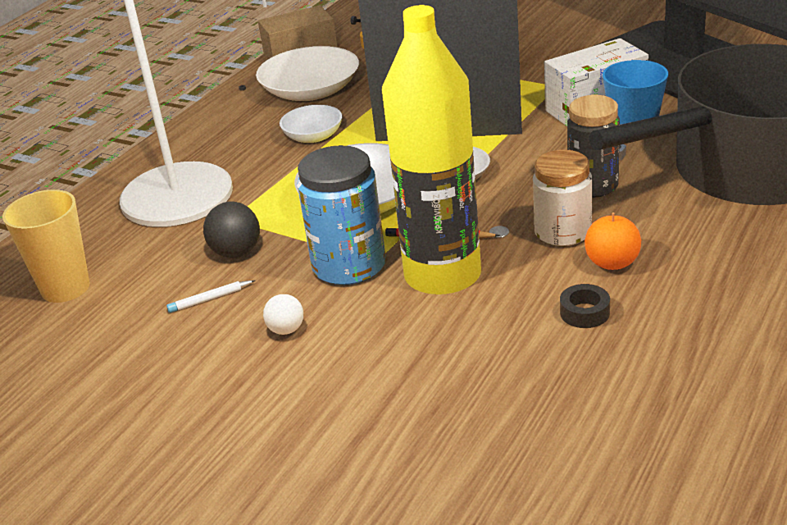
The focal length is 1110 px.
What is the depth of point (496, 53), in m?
1.433
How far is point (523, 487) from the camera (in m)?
0.974
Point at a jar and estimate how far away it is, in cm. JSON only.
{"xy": [579, 131], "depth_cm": 130.0}
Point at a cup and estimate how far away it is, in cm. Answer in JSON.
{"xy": [635, 98], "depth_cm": 140.7}
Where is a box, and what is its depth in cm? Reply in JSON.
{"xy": [297, 31], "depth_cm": 173.5}
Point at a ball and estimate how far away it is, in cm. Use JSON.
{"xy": [231, 229], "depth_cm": 127.7}
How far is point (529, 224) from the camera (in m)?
1.316
